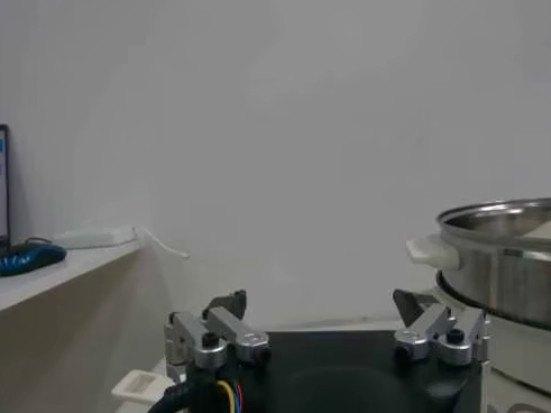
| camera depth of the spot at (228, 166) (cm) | 70 |
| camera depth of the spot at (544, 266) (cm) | 27 |
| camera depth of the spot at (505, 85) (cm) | 61 |
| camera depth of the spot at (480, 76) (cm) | 62 |
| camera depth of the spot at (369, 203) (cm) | 67 |
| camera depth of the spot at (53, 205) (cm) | 75 |
